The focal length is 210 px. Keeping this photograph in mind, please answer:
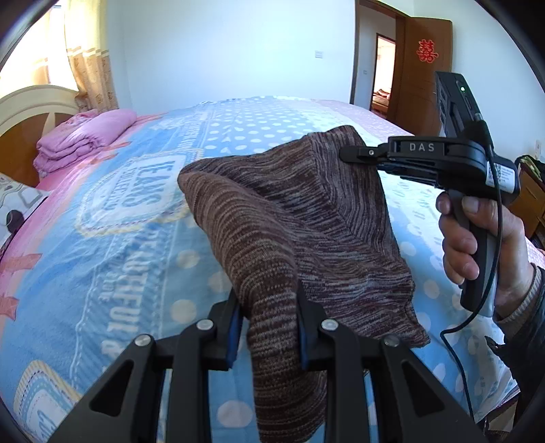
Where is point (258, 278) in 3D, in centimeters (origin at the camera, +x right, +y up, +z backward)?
(-0.4, -2.3, -10.1)

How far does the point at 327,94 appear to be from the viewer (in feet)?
6.329

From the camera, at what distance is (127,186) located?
39.4cm

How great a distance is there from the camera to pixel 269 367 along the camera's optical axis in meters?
0.079

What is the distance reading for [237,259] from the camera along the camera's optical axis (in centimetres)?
11.1

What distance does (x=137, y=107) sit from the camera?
166.4 centimetres

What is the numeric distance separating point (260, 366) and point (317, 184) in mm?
159

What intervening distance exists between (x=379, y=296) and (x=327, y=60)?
2514 millimetres

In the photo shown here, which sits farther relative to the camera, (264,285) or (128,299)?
(128,299)

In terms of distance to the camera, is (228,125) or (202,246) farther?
(228,125)

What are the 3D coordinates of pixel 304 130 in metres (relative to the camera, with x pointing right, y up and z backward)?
(0.125, 0.332, -0.617)

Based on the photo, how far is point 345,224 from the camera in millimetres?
187

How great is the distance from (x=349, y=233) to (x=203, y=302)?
0.167 m

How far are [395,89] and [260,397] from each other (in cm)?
327.8

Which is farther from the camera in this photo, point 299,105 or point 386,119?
point 386,119

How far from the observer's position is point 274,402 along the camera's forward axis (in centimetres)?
7.2

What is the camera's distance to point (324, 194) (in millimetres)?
186
